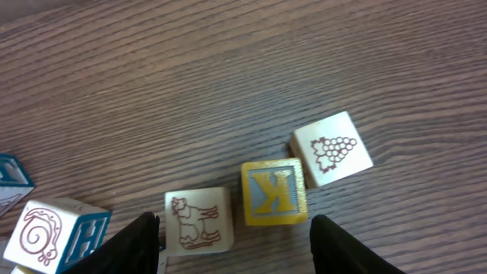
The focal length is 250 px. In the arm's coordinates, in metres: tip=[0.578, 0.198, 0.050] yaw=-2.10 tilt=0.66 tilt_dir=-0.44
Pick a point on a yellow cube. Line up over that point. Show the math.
Yellow cube: pixel (274, 192)
Where the gripper would land: (244, 220)
Error right in the picture ≈ 0.014 m
Error up in the picture ≈ 0.013 m
Picture right, in the arm's axes = (cos(yaw), sin(yaw)) = (cos(-2.10), sin(-2.10)) = (-0.505, -0.863)
Picture up, in the arm's axes = (-sin(yaw), cos(yaw)) = (0.863, -0.505)
Move = error right · picture right + error up · picture up = 0.014 · (-0.505, -0.863) + 0.013 · (0.863, -0.505) = (0.004, -0.019) m
New position = tip + move = (0.578, 0.198) + (0.004, -0.019) = (0.582, 0.179) m
Distance to move = √(0.004² + (-0.019)²) = 0.019 m
Lined up to begin with (within 0.02 m)? 0.019 < 0.02, so yes
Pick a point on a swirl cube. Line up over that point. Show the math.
Swirl cube: pixel (38, 231)
Where the gripper would land: (244, 220)
Error right in the picture ≈ -0.105 m
Error up in the picture ≈ -0.007 m
Picture right, in the arm's axes = (cos(yaw), sin(yaw)) = (cos(-2.10), sin(-2.10)) = (-0.505, -0.863)
Picture up, in the arm's axes = (-sin(yaw), cos(yaw)) = (0.863, -0.505)
Move = error right · picture right + error up · picture up = -0.105 · (-0.505, -0.863) + (-0.007) · (0.863, -0.505) = (0.047, 0.094) m
New position = tip + move = (0.578, 0.198) + (0.047, 0.094) = (0.625, 0.292) m
Distance to move = √(0.047² + 0.094²) = 0.105 m
Lined up to begin with (within 0.02 m)? 0.105 ≥ 0.02, so no
